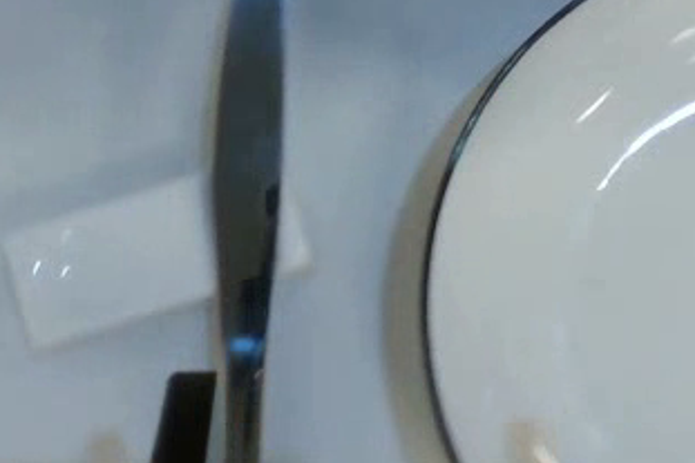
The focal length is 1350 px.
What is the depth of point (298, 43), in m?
0.347
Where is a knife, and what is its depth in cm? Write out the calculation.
Pixel: (253, 54)
Endpoints: (214, 212), (276, 215)
Size in the image = sqrt((276 - 214)**2 + (215 - 212)**2) = 62 px
Actual size ~ 1.6 cm
Depth = focal length * actual size / size in the image = 1350 * 1.6 / 62 = 34.8 cm
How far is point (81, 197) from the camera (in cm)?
34.7
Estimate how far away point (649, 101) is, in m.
0.326
